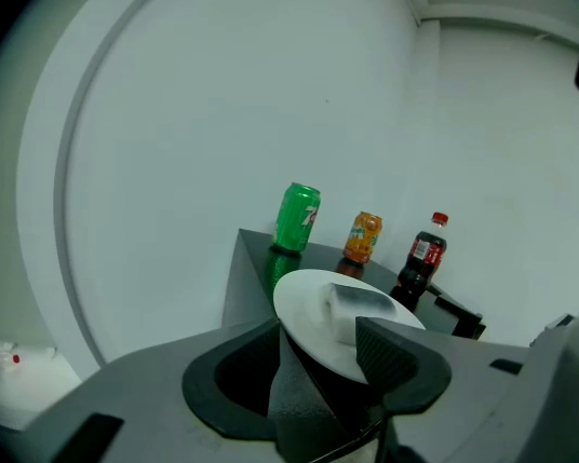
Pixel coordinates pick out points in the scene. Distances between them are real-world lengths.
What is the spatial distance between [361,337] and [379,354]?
0.061 feet

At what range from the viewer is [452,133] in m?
0.454

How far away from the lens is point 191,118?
0.243 metres

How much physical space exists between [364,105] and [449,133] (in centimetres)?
45.3

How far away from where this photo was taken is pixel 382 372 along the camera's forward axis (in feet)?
0.171

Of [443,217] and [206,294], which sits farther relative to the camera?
[206,294]

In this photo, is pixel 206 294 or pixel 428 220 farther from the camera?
pixel 428 220

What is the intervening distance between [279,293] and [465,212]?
76.8 cm

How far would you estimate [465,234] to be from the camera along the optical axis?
0.424m

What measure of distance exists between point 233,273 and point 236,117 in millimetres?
301

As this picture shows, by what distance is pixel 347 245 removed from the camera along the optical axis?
14.01 inches

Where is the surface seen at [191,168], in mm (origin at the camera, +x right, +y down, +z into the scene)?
(-179, -114, 274)

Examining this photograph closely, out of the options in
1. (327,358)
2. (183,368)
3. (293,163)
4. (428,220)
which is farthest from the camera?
(428,220)

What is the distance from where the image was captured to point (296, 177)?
1.312 ft

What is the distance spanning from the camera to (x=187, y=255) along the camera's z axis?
311mm

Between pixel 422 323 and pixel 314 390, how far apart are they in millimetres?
145

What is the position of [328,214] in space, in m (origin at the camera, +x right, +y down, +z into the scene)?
(0.118, -0.053, 0.481)

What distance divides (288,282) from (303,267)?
8.0 centimetres

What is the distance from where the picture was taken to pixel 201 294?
345 millimetres

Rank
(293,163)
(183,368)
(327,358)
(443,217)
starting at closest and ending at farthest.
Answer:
(183,368) → (327,358) → (443,217) → (293,163)

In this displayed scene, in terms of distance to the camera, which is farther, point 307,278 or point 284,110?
point 284,110

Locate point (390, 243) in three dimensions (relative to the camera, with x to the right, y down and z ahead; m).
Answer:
(0.459, 0.051, 0.656)

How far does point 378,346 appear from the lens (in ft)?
0.192
